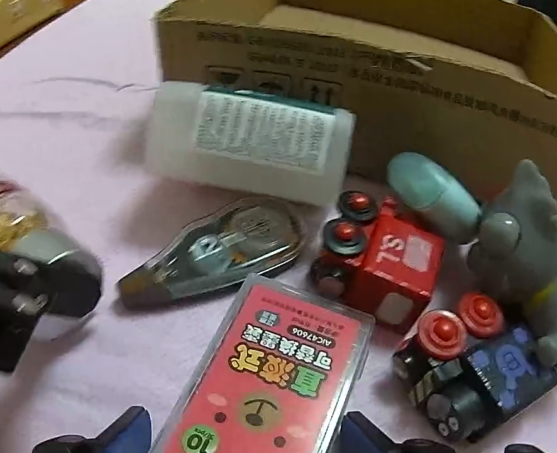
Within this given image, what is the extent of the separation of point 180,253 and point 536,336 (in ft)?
0.484

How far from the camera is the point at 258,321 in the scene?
171mm

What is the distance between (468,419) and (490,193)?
0.445 feet

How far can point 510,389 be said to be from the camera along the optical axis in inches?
5.52

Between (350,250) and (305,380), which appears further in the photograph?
(350,250)

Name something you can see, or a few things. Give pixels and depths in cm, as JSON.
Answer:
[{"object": "pink card case", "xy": [263, 402], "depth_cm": 14.9}, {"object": "dark toy car", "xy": [476, 377], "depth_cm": 14.4}]

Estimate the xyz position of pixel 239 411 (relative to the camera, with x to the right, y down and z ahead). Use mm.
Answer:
(-13, 61, 146)

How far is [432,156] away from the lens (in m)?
0.232

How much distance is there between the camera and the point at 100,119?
0.926 ft

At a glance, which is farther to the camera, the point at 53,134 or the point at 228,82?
the point at 53,134

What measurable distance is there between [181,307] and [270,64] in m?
0.123

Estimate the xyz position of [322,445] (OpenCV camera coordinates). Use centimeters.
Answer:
(1.5, 7.1, 14.0)

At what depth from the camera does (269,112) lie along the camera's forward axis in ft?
0.606

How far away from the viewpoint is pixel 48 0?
42.6 cm

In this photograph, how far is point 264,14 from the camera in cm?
38.7

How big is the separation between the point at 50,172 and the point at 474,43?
382 millimetres

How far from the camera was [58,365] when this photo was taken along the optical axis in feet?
0.531

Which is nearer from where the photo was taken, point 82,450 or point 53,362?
point 82,450
